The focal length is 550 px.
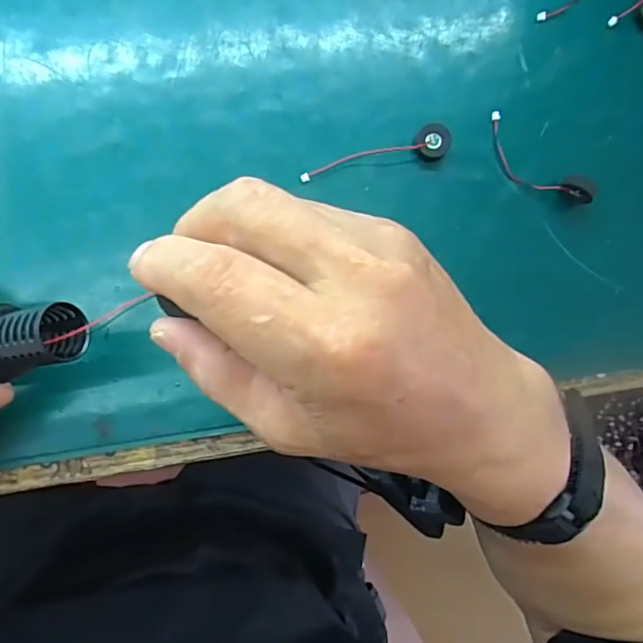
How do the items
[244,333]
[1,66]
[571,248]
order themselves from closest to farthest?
[244,333] < [1,66] < [571,248]

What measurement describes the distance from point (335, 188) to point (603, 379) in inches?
8.23

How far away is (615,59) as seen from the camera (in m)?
0.358

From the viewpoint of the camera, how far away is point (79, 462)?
298mm

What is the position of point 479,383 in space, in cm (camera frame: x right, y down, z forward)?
(5.3, 2.1, 18.3)

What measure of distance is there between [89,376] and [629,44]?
397 millimetres

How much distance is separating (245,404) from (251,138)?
0.189m

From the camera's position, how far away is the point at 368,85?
33.0 centimetres

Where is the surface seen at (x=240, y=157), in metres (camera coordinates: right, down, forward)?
(-0.047, -0.095, 0.315)

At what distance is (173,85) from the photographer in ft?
1.024

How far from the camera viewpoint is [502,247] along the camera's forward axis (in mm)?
346

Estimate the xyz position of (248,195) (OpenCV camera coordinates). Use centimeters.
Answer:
(-2.1, -3.7, 15.9)

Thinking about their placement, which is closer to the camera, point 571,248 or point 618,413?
point 571,248

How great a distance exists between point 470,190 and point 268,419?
0.742 feet

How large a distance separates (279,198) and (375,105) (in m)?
0.198

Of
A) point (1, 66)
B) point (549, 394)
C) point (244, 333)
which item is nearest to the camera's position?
point (244, 333)

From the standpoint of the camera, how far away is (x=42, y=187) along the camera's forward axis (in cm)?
29.6

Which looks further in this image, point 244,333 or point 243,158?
point 243,158

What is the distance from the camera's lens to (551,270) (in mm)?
345

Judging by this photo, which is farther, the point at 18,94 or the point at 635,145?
the point at 635,145

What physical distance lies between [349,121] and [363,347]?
0.222 meters

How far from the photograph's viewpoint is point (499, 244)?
0.346m

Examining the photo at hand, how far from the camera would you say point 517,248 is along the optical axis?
0.346m
